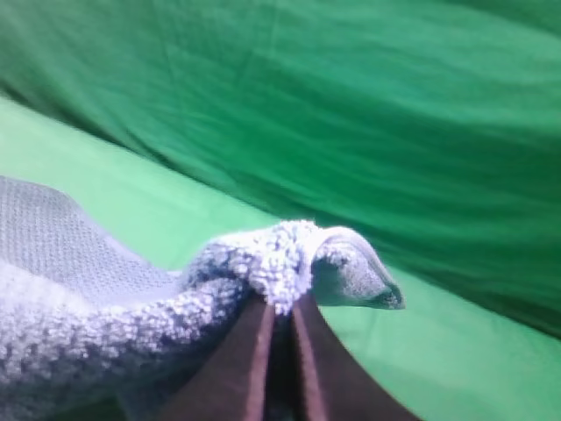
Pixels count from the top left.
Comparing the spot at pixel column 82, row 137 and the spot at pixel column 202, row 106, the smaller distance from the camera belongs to the spot at pixel column 202, row 106.
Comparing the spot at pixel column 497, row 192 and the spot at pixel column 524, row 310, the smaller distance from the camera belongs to the spot at pixel column 497, row 192.
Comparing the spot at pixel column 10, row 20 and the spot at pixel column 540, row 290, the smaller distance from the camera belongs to the spot at pixel column 540, row 290.
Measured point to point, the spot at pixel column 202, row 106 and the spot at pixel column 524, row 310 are forty-five centimetres apart.
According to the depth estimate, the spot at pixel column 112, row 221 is fifty-three centimetres from the camera.
